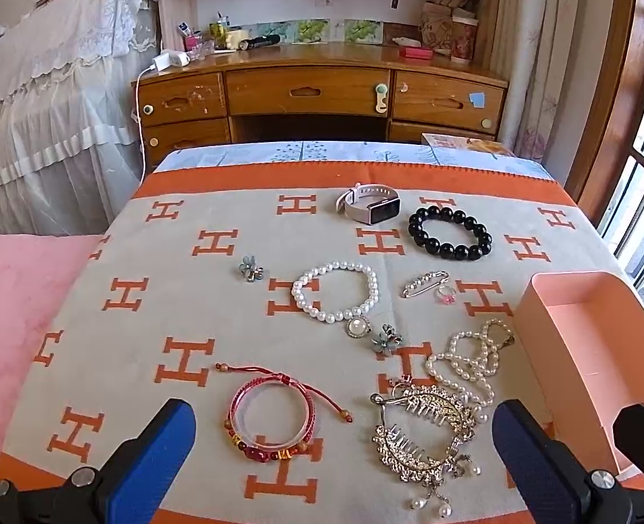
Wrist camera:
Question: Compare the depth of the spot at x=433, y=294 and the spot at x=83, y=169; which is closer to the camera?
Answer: spot at x=433, y=294

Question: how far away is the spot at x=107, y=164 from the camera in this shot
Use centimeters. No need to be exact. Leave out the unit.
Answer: 106

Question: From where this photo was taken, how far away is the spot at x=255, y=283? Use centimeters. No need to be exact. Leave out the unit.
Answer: 32

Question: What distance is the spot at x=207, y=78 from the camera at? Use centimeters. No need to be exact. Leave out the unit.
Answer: 95

